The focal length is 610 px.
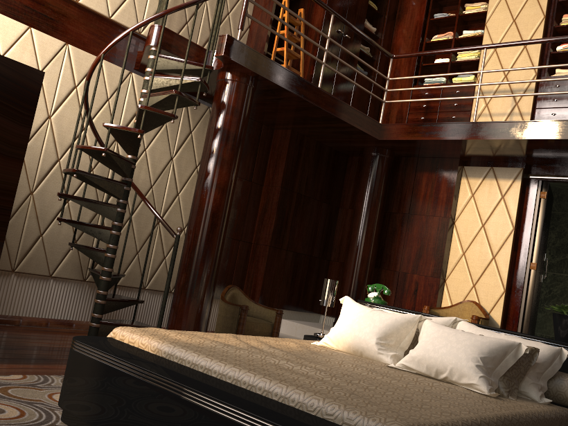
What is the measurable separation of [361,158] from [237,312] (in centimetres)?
266

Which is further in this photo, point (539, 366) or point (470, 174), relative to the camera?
point (470, 174)

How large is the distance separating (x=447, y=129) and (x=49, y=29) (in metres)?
3.48

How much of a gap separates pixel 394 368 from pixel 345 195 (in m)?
4.09

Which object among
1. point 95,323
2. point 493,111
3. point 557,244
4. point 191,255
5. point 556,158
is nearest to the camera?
point 95,323

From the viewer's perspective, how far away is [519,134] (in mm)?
5195

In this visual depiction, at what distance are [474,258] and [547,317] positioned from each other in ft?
5.47

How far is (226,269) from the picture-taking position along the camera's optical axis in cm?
608

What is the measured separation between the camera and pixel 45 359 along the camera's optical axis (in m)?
3.51

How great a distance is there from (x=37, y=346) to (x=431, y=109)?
468 centimetres

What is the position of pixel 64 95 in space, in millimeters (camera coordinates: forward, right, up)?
(4632, -1677, 901)

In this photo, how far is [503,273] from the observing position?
5.80 metres

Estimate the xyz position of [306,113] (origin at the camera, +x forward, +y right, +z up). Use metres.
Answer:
(5.58, 0.20, 0.91)

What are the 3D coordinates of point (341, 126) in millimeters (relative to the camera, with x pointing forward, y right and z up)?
(5815, 546, 820)

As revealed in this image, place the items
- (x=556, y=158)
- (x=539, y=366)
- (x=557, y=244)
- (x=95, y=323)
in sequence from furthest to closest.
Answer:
(x=557, y=244)
(x=556, y=158)
(x=95, y=323)
(x=539, y=366)

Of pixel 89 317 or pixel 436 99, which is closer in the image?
pixel 89 317

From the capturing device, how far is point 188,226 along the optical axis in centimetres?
472

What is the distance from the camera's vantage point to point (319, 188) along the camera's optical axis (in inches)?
264

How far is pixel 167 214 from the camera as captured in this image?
5471 mm

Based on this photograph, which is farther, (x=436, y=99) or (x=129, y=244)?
(x=436, y=99)

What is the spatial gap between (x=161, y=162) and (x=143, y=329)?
288 cm

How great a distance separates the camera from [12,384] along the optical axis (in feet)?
9.20

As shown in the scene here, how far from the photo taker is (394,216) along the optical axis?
655cm
